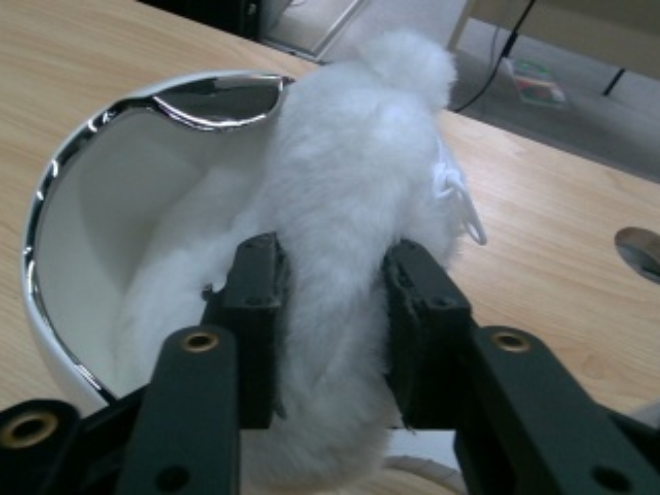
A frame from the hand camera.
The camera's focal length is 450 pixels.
What's the z-distance of pixel (656, 157) from the camera? Tell me briefly. 161.4 cm from the camera.
Report the point-to-point distance between pixel (262, 304) and pixel (541, 58). Tell me briefly. Roughly 217.5 cm in a straight line.
Compute the depth of pixel (493, 188) in camera coordinates. Tell me briefly. Somewhere near 32.4 cm.
Need depth of pixel (262, 304) from the camera. Tell me briefly. 7.0 cm from the camera.
In terms of depth, which comes first from the camera: pixel (40, 229) or pixel (541, 58)? Tell me briefly. Pixel (40, 229), it seems.
how far apart pixel (40, 229) and pixel (493, 188)
Tell me briefly. About 28.5 cm apart.
